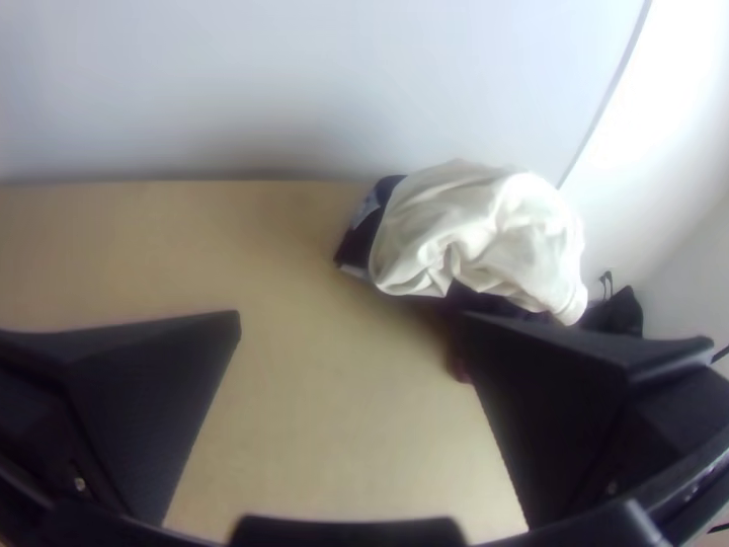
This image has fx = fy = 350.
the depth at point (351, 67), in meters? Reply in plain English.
Approximately 0.50 meters.
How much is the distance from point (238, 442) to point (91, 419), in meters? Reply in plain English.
Close to 0.35 meters.
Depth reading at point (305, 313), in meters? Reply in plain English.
About 0.43 meters.
